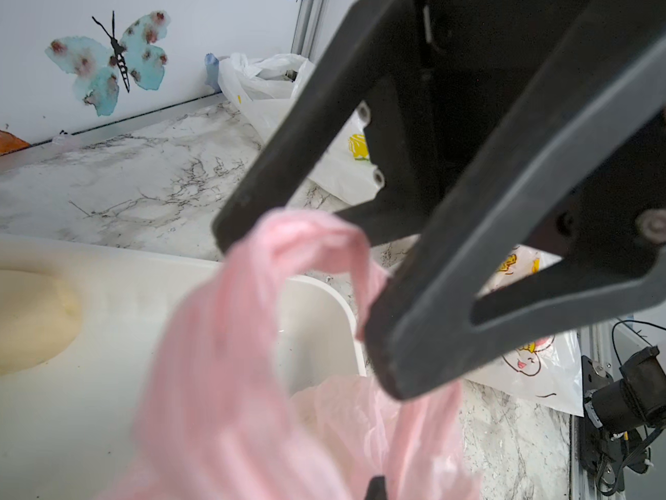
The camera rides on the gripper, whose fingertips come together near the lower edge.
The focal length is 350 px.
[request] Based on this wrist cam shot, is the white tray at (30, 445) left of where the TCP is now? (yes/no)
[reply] Yes
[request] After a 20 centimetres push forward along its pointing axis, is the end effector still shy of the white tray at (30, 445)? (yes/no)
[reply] No
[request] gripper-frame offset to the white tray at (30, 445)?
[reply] Left 25.2 centimetres, then down 11.2 centimetres, then forward 11.1 centimetres
